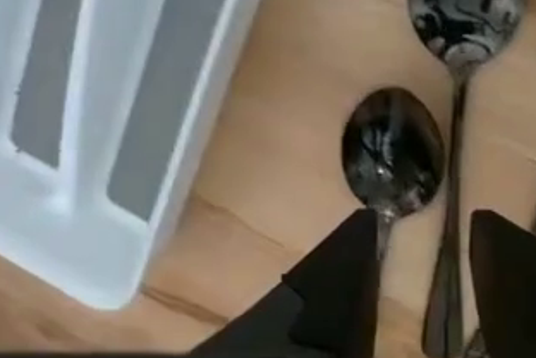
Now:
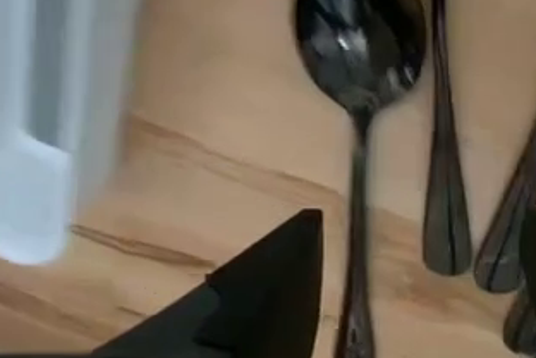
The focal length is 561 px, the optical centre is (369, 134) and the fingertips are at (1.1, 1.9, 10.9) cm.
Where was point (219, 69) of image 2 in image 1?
[274, 166]
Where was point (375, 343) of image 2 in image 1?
out of view
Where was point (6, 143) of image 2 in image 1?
[90, 204]
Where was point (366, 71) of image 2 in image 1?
[393, 187]
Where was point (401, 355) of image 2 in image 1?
out of view
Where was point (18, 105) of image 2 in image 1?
[106, 175]
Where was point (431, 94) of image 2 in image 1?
[442, 212]
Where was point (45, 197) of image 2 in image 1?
[121, 257]
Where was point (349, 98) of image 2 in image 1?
[378, 207]
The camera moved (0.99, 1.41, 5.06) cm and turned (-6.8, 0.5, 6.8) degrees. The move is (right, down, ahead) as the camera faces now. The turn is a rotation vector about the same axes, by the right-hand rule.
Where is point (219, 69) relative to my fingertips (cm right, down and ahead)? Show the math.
In image 1: (274, 166)
Lens distortion: small
Corrected for the turn = (274, 166) rotated by (6.8, -0.5, -6.8) degrees = (270, 111)
Shift in x = 270 − 219 = 51 px
Pixels from centre = 270 − 369 = -99 px
Depth = (focal length × move right − pixels from centre × move ahead) / shift = (561 × 0.99 − (-99) × 5.06) / 51 = (555.39 − (-500.94)) / 51 = 1056.33 / 51 = 20.7 cm
Right of the camera = (x − centre x) × depth / focal length = (219 − 369) × 20.7 / 561 = -5.5 cm
Down from the camera = (y − centre y) × depth / focal length = (69 − 134) × 20.7 / 561 = -2.4 cm
Offset = (right, down, depth) − fingertips = (-5.5, -2.4, 20.7) − (1.1, 1.9, 10.9) = (-6.6, -4.3, 9.8) cm
If I closed now, would that point be between the fingertips? no
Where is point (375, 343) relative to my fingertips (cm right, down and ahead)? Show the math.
In image 1: out of view, so can't triangulate
Depth by eye ≈ 25.1 cm
Right of the camera = (x − centre x) × depth / focal length = (375 − 369) × 25.1 / 561 = 0.3 cm
Down from the camera = (y − centre y) × depth / focal length = (343 − 134) × 25.1 / 561 = 9.4 cm
Offset = (right, down, depth) − fingertips = (0.3, 9.4, 25.1) − (1.1, 1.9, 10.9) = (-0.8, 7.5, 14.2) cm
If I closed now, would that point be between the fingertips? no
